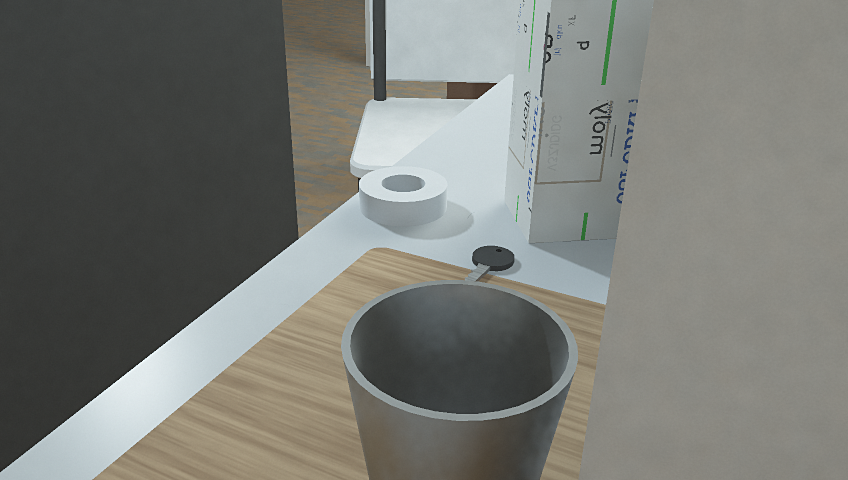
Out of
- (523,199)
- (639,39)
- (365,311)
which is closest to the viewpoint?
(365,311)

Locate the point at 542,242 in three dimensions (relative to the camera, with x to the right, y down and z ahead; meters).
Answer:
(0.080, 0.002, 0.497)

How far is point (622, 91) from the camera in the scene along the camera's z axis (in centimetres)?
45.4

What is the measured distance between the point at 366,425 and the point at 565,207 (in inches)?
11.17

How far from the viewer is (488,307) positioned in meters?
0.282

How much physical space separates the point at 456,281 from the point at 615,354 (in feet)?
0.303

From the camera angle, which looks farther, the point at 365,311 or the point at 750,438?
the point at 365,311

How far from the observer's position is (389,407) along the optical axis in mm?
221

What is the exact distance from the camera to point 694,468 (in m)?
0.207

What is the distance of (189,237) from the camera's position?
2.923ft

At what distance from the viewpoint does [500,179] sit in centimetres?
59.2

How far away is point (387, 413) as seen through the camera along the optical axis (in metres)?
0.223

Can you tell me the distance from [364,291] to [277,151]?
24.92 inches

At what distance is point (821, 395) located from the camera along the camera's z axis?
183mm

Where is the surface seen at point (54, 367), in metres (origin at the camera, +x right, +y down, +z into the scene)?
(-0.370, 0.128, 0.738)

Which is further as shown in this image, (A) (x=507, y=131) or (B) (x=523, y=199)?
(A) (x=507, y=131)

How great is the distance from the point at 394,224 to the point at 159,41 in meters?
0.421
